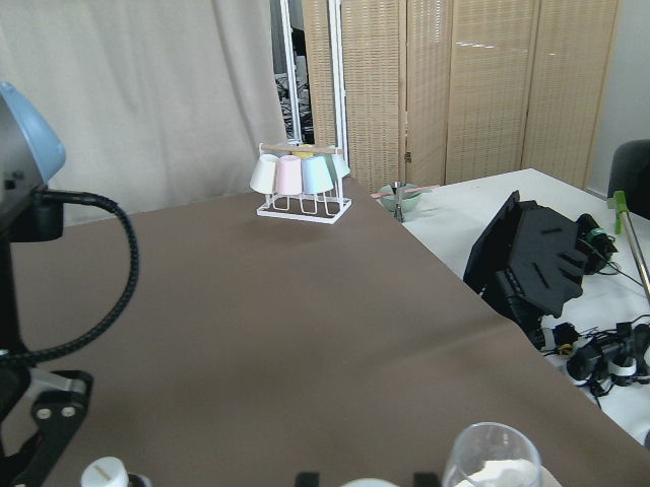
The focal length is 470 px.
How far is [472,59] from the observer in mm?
2095

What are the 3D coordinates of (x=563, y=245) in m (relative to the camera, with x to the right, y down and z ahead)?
(0.471, 0.006, 0.934)

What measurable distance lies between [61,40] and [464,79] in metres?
1.633

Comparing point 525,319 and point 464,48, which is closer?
point 525,319

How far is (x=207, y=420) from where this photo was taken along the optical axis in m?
0.665

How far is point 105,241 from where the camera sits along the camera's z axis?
121.7 cm

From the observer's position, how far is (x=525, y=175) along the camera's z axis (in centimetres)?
163.7

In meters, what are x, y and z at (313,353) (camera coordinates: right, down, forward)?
(-0.021, 0.184, 0.771)

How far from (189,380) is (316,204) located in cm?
66.0

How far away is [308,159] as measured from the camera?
114.4 cm

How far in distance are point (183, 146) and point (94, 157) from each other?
33.4 centimetres

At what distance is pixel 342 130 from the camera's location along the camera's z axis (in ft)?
4.626

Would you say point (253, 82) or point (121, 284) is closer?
point (121, 284)

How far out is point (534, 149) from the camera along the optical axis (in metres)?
2.351

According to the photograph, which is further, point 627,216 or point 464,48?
point 464,48

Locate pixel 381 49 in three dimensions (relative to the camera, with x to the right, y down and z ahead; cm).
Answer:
(21.0, -73.6, 179.1)

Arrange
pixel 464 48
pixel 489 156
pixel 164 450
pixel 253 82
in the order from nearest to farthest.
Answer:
pixel 164 450, pixel 253 82, pixel 464 48, pixel 489 156

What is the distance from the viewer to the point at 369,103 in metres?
1.887

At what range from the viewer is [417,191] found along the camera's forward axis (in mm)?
1437

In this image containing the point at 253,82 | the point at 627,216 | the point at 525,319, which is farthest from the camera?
the point at 253,82

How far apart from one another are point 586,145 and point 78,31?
233.4 cm

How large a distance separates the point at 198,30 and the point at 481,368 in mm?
1610

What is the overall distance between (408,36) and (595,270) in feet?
3.707
